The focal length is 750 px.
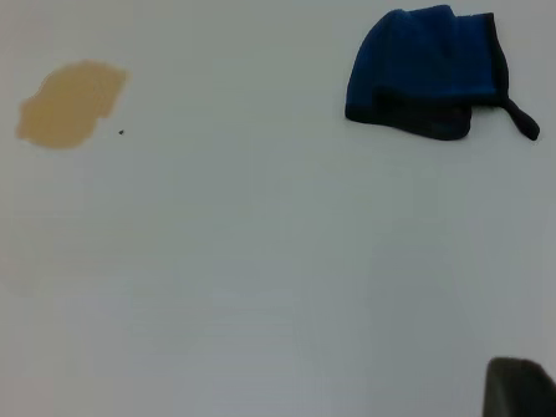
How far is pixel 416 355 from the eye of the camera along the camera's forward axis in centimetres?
49.7

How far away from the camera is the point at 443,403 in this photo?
0.479 m

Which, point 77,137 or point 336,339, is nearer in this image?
point 336,339

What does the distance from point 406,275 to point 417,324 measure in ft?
0.121

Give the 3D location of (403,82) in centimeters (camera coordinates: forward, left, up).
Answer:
(60.0, -10.0, 10.0)

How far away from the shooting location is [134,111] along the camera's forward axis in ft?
2.028

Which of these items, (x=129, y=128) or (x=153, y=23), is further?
(x=153, y=23)

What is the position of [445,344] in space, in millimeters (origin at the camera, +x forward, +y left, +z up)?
(500, -111, -90)

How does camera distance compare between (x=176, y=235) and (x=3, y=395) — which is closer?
(x=3, y=395)

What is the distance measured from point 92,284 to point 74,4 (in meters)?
0.286

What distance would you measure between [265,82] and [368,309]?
0.219 meters

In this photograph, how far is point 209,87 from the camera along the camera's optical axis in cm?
62.8

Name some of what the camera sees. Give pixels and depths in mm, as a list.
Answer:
- rag [423, 74]: 606 mm
- stain [71, 105]: 624 mm

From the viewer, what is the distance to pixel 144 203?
57.0 cm

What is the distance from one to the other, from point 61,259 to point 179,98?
6.50 inches

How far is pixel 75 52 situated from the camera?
0.655 metres

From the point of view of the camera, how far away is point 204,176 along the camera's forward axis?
581 millimetres

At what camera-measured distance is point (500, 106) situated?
1.975 feet
